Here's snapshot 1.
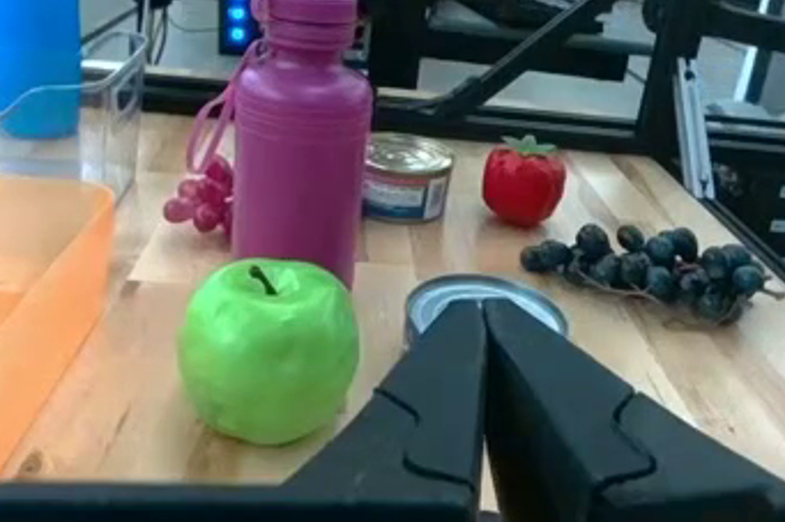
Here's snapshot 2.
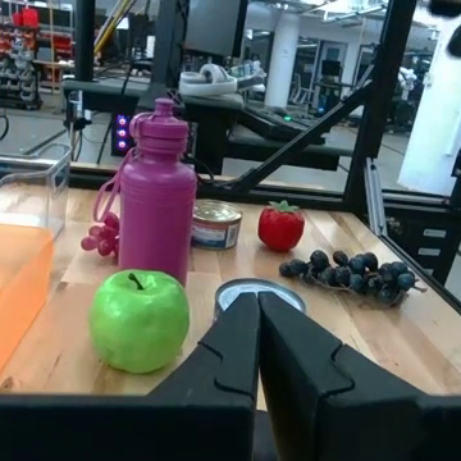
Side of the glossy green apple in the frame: left.
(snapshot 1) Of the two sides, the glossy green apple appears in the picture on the left.
